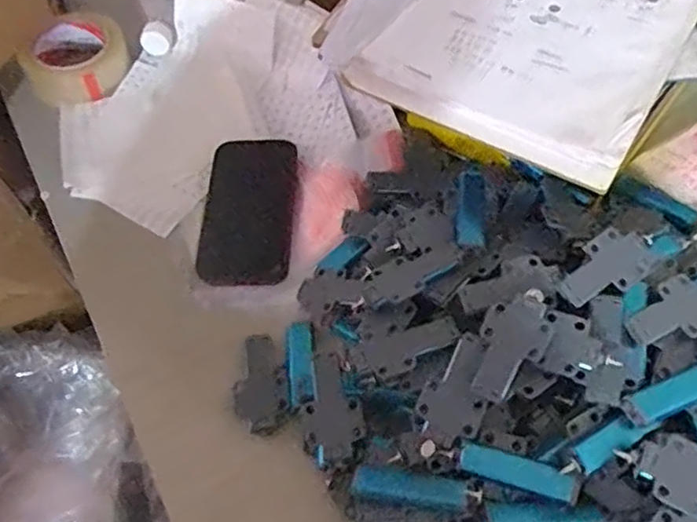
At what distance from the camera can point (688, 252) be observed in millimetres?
518

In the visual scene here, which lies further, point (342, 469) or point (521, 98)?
point (521, 98)

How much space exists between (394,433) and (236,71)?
0.420m

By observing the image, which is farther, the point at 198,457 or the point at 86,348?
the point at 86,348

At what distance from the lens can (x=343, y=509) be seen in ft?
1.472

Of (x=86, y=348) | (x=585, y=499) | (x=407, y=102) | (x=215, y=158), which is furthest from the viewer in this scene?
(x=86, y=348)

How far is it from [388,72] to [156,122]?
0.260 metres

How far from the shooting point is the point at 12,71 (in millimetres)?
684

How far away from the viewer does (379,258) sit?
19.79 inches

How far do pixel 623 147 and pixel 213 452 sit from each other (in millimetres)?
384

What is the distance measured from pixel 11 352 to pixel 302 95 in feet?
1.632

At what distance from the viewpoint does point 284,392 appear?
0.490 meters

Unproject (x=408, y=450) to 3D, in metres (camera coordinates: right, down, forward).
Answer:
(0.041, 0.133, 0.445)

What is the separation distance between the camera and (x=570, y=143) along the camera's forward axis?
0.470 meters

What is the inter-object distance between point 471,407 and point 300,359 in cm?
14.0

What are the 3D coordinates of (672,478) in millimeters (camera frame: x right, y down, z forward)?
(199, 134, 403)

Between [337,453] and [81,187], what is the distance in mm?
362

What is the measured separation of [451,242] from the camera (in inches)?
19.40

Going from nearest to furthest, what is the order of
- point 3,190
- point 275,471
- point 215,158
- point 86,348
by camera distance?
point 275,471, point 215,158, point 3,190, point 86,348

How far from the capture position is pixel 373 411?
45.6 centimetres

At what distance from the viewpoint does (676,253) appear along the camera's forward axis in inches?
20.10

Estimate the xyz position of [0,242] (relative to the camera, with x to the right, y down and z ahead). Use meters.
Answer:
(-0.420, -0.023, 0.735)
